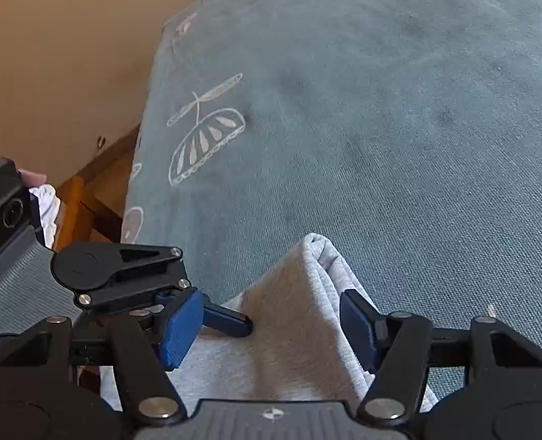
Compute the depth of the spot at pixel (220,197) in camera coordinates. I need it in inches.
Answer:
Maybe 13.0 inches.
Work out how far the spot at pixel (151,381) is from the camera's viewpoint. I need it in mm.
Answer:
Roughly 66 millimetres from the viewpoint.
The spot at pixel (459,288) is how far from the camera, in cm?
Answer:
17.9 centimetres, roughly.
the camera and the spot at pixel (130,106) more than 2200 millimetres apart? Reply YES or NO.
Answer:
NO
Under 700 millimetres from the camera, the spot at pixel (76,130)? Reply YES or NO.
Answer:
NO
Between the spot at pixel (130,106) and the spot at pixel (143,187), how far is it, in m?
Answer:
Somewhere around 1.347 metres.
